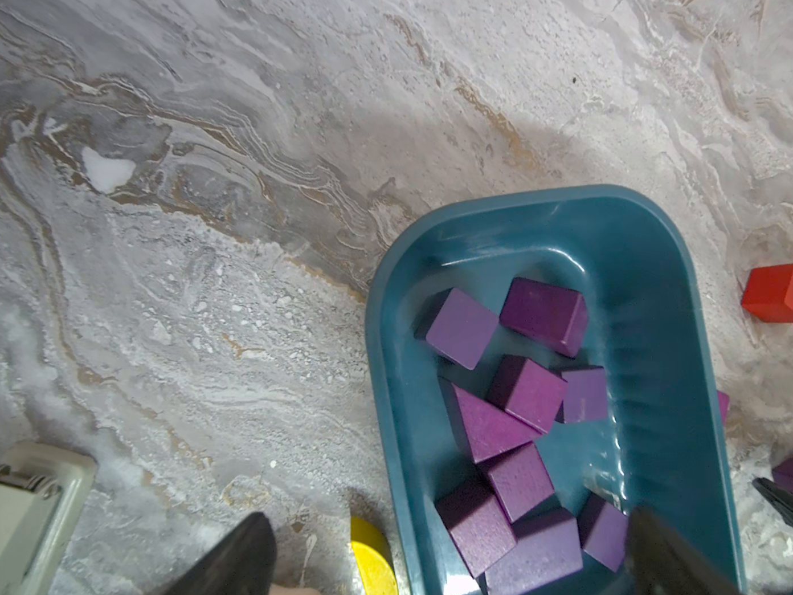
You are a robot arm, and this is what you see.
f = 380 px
the red cube left-right relation to gripper - right
the red cube depth along approach from the jaw tips - 17.4 cm
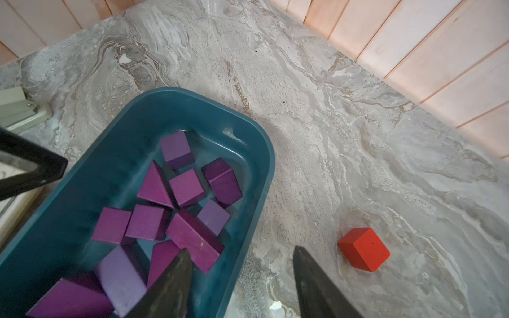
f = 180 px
the red cube left-right relation to gripper - right
the red cube depth along approach from the jaw tips - 6.4 cm
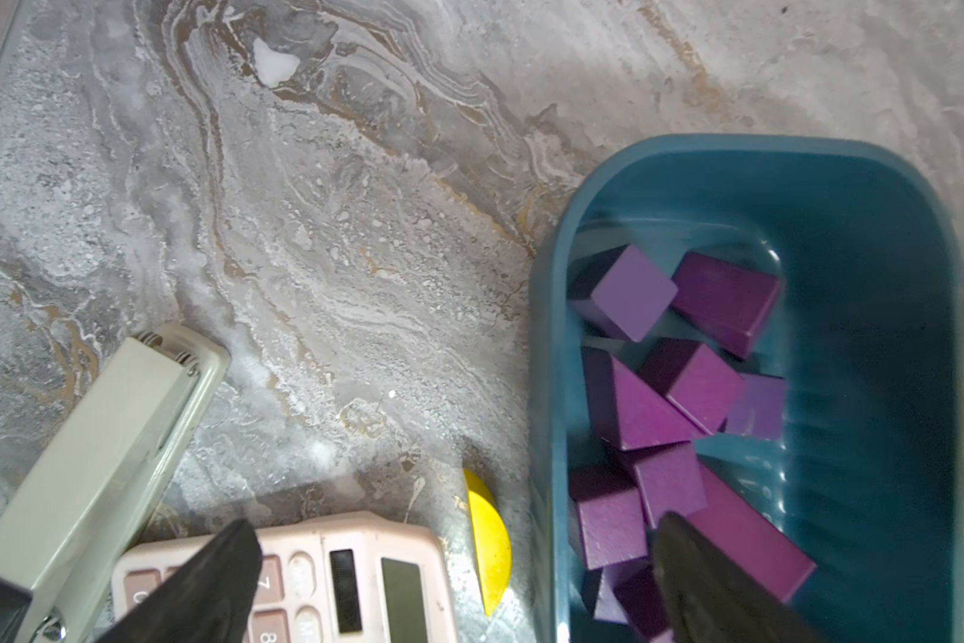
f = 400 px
the stapler left-right relation to gripper - left
the stapler depth along approach from the jaw tips - 3.9 cm
